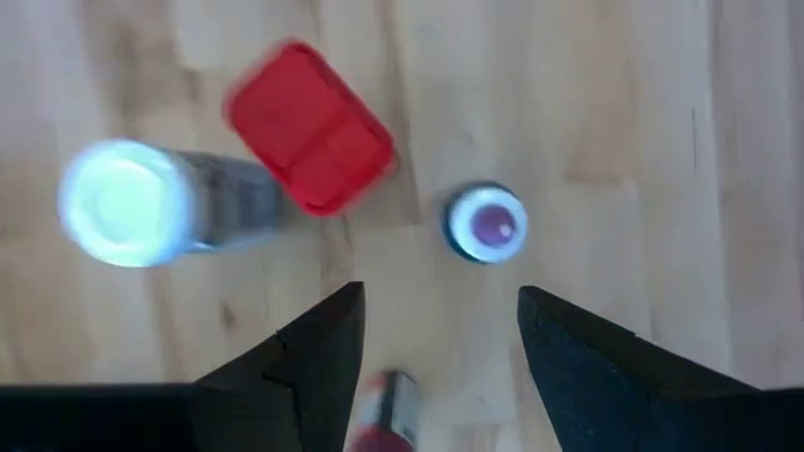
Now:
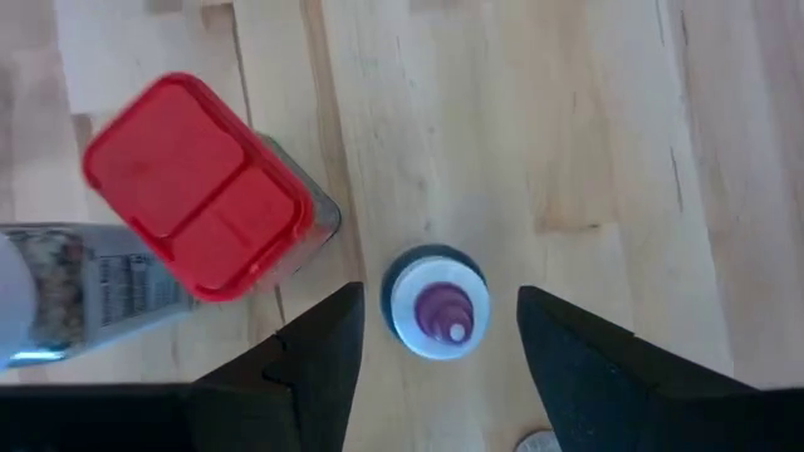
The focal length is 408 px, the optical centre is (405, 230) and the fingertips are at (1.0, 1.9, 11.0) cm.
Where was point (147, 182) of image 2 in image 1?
[274, 126]
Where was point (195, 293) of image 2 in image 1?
[305, 208]
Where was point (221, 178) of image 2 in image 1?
[327, 124]
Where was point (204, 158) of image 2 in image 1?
[316, 109]
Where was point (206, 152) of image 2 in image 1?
[318, 104]
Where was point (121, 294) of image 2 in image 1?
[238, 210]
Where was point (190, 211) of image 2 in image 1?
[303, 147]
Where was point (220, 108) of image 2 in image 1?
[330, 71]
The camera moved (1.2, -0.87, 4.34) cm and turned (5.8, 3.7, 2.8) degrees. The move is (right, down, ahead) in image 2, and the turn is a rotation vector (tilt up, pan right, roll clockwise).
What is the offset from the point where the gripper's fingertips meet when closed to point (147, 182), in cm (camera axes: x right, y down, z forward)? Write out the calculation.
Match in image 1: (274, 126)
Lens distortion: small
Corrected for the turn = (274, 126) rotated by (-5.8, -3.7, -2.8) degrees = (243, 174)
Shift in x = 243 − 147 = 96 px
Pixels from centre = 243 − 405 = -162 px
Depth = (focal length × move right − pixels from centre × move ahead) ÷ shift = (408 × 1.2 − (-162) × 4.34) ÷ 96 = (489.6 − (-703.08)) ÷ 96 = 1192.68 ÷ 96 = 12.4 cm
Right of the camera = (x − centre x) × depth ÷ focal length = (147 − 405) × 12.4 ÷ 408 = -7.8 cm
Down from the camera = (y − centre y) × depth ÷ focal length = (182 − 230) × 12.4 ÷ 408 = -1.5 cm
Offset = (right, down, depth) − fingertips = (-7.8, -1.5, 12.4) − (1.0, 1.9, 11.0) = (-8.8, -3.4, 1.4) cm
Would the fingertips close on that exact spot? no
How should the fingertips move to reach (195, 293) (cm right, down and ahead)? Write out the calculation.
Match in image 1: (305, 208)
Lens distortion: small
Corrected for the turn = (305, 208) rotated by (-5.8, -3.7, -2.8) degrees = (277, 255)
Shift in x = 277 − 195 = 82 px
Pixels from centre = 277 − 405 = -128 px
Depth = (focal length × move right − pixels from centre × move ahead) ÷ shift = (408 × 1.2 − (-128) × 4.34) ÷ 82 = (489.6 − (-555.52)) ÷ 82 = 1045.12 ÷ 82 = 12.7 cm
Right of the camera = (x − centre x) × depth ÷ focal length = (195 − 405) × 12.7 ÷ 408 = -6.5 cm
Down from the camera = (y − centre y) × depth ÷ focal length = (293 − 230) × 12.7 ÷ 408 = 2.0 cm
Offset = (right, down, depth) − fingertips = (-6.5, 2.0, 12.7) − (1.0, 1.9, 11.0) = (-7.5, 0.1, 1.7) cm
Would the fingertips close on that exact spot? no
